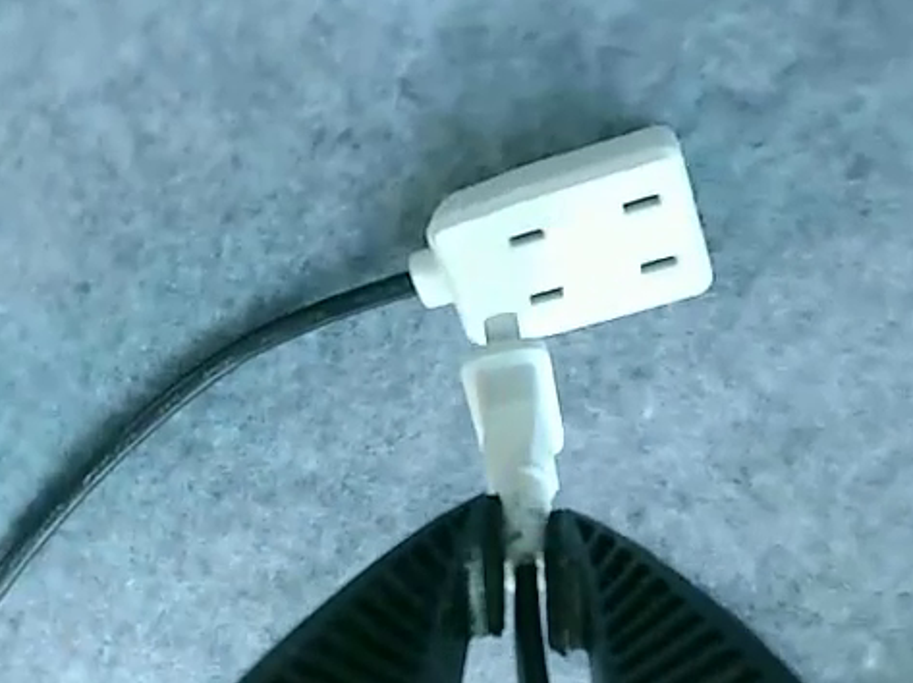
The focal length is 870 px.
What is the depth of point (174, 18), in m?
0.153
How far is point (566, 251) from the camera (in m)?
0.158
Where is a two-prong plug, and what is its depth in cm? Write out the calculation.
Location: (512, 419)
Endpoints: (482, 445), (562, 426)
Size in the image = sqrt((562 - 482)^2 + (445 - 426)^2) = 82 px
Real size: about 1.3 cm
Distance = focal length * real size / size in the image = 870 * 1.3 / 82 = 13.8 cm
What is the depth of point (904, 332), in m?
0.191
